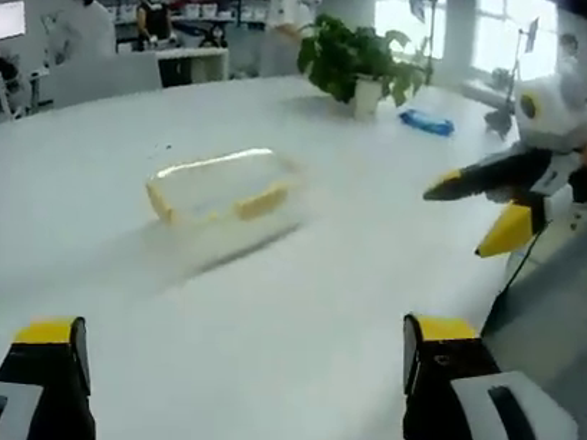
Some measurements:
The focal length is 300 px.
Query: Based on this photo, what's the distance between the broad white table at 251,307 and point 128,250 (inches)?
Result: 6.2 inches.
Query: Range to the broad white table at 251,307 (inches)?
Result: 10.8 inches.
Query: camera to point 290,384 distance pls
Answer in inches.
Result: 8.5 inches.
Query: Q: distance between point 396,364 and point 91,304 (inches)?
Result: 11.2 inches.
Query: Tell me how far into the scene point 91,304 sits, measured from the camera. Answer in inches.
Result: 9.3 inches.
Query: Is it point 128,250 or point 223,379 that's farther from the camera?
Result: Point 128,250.
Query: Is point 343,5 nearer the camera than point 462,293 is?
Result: No.
